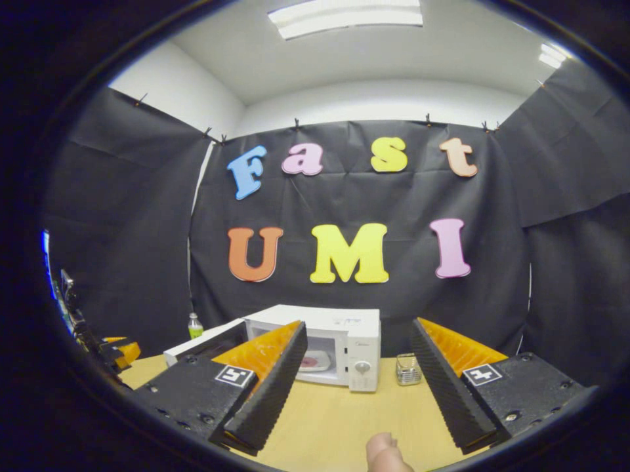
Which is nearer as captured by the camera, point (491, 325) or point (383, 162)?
point (491, 325)

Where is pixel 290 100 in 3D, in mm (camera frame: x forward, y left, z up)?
(1656, 315, 1506)

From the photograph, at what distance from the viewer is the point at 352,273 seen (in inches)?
36.47

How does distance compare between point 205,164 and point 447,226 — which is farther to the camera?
point 205,164

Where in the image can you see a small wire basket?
(408, 370)

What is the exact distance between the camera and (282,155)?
1.13 m

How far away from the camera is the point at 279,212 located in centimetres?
106.6

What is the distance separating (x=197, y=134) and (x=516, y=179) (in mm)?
2016

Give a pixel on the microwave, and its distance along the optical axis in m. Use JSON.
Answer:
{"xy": [349, 337], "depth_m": 0.479}

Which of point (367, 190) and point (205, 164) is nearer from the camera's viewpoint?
point (367, 190)

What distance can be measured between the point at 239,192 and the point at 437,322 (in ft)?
4.14

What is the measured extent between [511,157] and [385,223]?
89.1cm

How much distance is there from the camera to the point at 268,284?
38.68 inches

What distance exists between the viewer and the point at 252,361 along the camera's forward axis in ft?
0.30

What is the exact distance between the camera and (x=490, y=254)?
2.369 feet

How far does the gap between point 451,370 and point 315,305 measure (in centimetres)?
90.8

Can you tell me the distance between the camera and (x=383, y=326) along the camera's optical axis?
0.82 m

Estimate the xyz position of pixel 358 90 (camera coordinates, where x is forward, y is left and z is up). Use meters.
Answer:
(1.417, -0.311, 1.482)

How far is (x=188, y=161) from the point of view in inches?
42.85

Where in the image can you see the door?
(205, 334)
